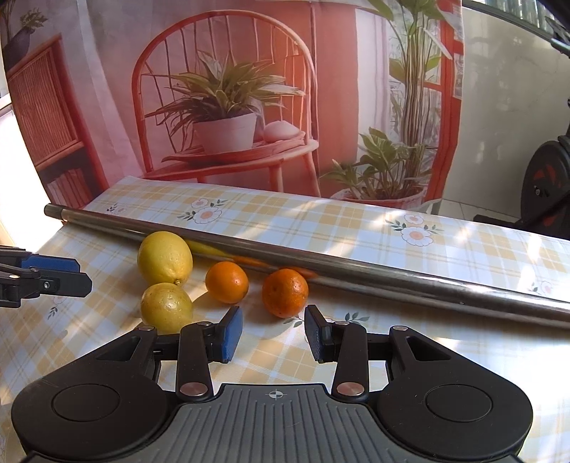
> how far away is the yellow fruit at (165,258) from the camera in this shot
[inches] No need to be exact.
9 inches
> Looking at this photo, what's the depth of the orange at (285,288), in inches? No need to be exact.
8 inches
